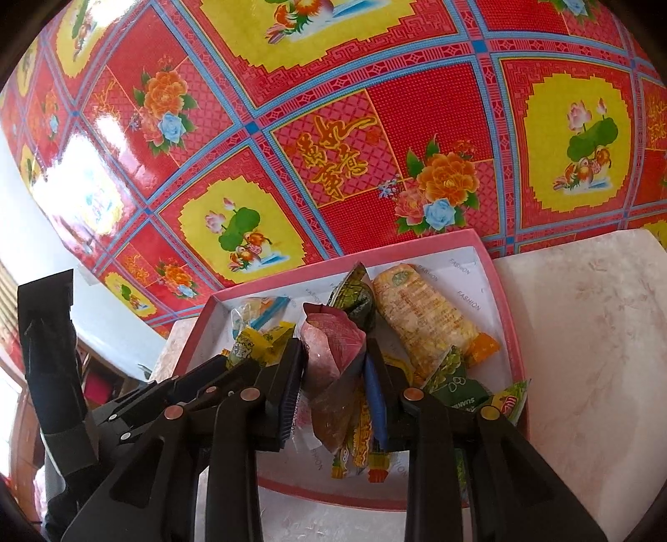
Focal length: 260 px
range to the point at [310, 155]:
0.153 meters.
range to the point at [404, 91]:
0.112 meters.
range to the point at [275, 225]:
0.200 meters.
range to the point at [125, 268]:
0.274 meters.
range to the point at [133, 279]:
0.289 meters.
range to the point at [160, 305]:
0.334 meters.
